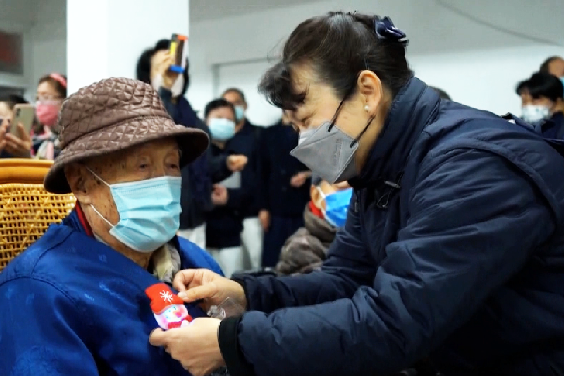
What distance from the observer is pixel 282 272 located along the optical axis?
266 centimetres

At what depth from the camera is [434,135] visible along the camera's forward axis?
1159 mm

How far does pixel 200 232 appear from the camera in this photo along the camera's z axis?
3.63 meters

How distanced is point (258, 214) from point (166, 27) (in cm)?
215

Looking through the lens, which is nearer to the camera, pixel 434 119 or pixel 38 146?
pixel 434 119

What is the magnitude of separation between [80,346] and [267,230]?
150 inches

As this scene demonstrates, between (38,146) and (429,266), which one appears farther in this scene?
(38,146)

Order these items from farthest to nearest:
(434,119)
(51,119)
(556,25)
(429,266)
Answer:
(556,25) > (51,119) > (434,119) > (429,266)

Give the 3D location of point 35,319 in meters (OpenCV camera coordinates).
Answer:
(-0.43, 0.23, 1.11)

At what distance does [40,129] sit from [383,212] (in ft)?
8.10

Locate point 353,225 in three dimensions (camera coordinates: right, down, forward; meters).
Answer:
(0.18, 0.10, 1.60)

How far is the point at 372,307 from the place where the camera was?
3.42 feet

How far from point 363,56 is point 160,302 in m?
0.62

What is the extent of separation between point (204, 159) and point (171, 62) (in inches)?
23.7

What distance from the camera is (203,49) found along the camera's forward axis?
6430mm

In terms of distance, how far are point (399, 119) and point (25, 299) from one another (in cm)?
77

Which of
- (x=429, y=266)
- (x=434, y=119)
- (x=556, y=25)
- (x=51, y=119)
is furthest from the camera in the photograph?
(x=556, y=25)

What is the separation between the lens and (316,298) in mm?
1555

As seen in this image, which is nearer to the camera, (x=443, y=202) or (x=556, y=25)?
(x=443, y=202)

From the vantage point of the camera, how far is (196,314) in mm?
1374

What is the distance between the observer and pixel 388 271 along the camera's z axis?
1.07m

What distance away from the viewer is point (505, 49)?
4676mm

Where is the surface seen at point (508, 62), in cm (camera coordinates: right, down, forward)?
(169, -93, 468)
